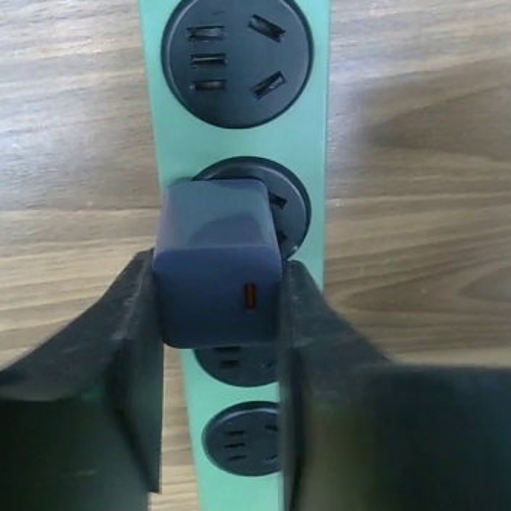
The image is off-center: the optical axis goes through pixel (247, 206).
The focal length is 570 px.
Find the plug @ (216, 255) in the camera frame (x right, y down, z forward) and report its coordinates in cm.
(-0.7, 1.0, 12.2)
